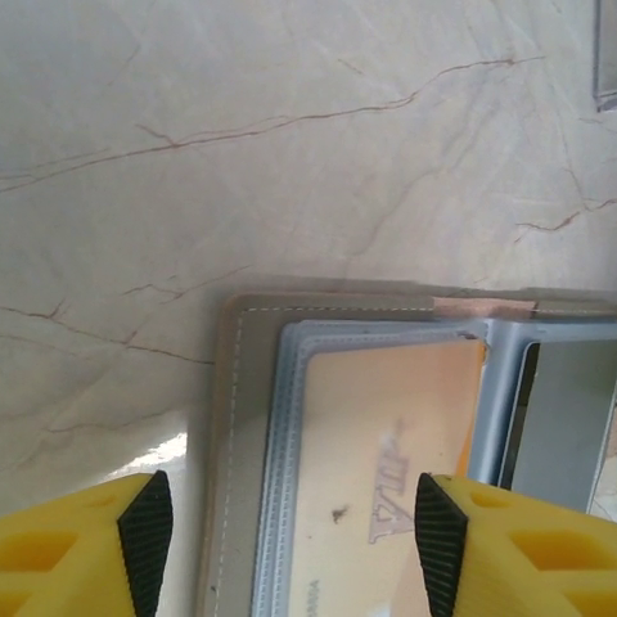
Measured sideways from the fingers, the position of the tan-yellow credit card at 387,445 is 23 millimetres right.
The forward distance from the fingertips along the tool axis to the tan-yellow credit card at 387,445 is 29 millimetres.
